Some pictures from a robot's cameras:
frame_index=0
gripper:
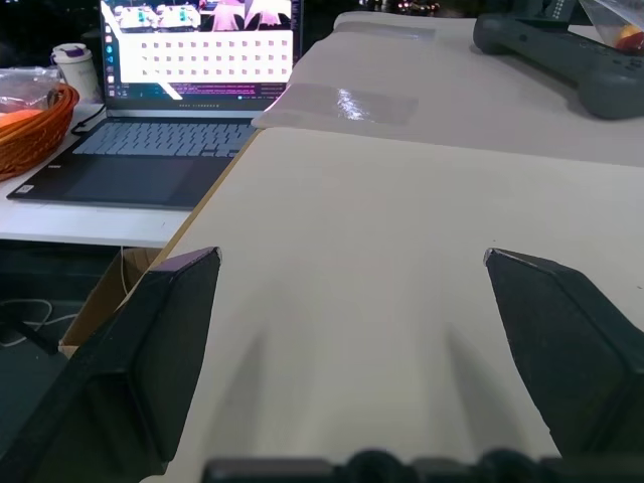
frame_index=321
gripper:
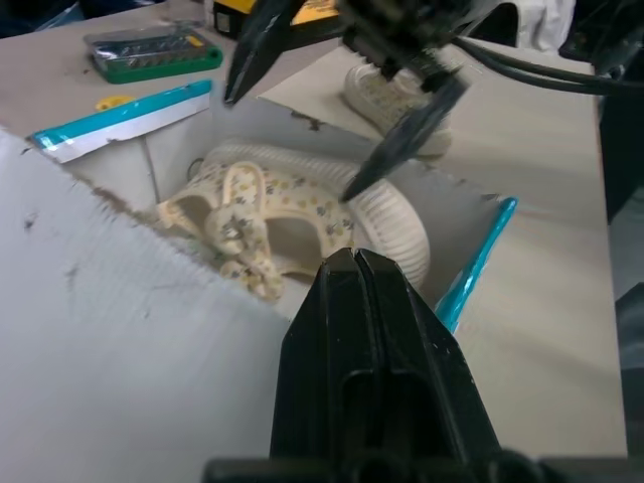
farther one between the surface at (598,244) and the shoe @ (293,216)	the surface at (598,244)
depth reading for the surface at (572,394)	221 mm
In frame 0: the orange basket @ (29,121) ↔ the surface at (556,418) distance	617 mm
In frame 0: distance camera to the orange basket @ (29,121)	492 mm
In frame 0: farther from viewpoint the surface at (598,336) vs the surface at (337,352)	the surface at (337,352)
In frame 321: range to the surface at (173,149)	269 mm
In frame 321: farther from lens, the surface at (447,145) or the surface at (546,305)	the surface at (447,145)
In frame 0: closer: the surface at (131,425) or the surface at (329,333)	the surface at (131,425)
